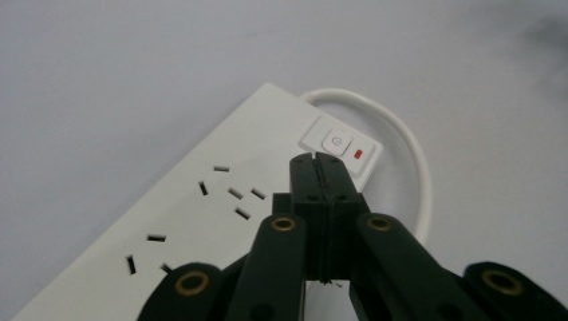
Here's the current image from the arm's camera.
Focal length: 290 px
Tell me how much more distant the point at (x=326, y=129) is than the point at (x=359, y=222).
~9.7 cm
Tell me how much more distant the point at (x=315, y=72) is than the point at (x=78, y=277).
~12.0 cm
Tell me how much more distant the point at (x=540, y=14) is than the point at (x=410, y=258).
~27.8 cm
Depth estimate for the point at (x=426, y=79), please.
~24.8 cm
